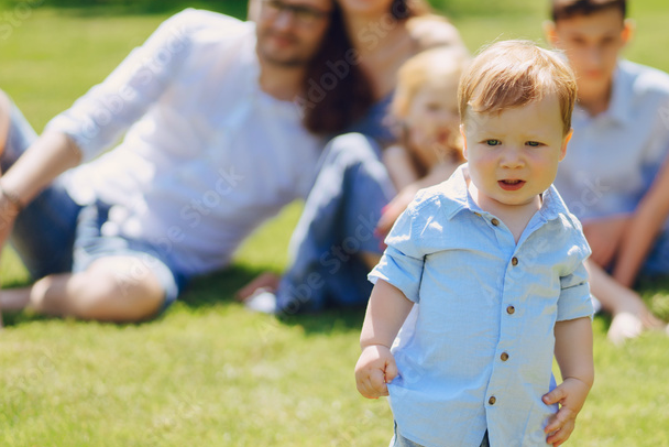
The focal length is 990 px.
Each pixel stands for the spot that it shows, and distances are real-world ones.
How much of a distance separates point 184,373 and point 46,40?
8.25 metres

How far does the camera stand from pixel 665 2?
1295 cm

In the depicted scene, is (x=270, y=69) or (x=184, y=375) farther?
(x=270, y=69)

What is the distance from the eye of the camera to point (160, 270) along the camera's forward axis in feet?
13.6

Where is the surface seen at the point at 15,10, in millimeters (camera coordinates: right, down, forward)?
(-3869, -2588, 12620)

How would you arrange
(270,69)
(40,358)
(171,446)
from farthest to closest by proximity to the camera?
1. (270,69)
2. (40,358)
3. (171,446)

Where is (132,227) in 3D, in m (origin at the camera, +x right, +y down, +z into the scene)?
(-0.85, 0.02, 4.30)

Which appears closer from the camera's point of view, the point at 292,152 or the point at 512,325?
the point at 512,325

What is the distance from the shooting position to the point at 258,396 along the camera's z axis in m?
3.31

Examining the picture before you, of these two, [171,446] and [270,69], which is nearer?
[171,446]

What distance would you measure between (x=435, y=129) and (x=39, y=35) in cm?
837

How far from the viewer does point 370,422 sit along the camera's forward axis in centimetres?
310

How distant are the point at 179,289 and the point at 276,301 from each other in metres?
0.50

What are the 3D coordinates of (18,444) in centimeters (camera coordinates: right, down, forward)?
(-92, 64, 293)

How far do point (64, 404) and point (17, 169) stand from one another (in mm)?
1072

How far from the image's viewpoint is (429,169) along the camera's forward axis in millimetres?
4034

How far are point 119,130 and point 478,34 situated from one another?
293 inches

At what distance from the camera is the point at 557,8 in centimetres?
408

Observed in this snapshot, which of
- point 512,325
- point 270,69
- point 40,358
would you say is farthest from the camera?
point 270,69

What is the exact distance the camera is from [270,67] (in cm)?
435

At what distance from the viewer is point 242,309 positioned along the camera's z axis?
4180 millimetres

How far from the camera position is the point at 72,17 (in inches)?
494

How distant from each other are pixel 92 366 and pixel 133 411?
415 mm
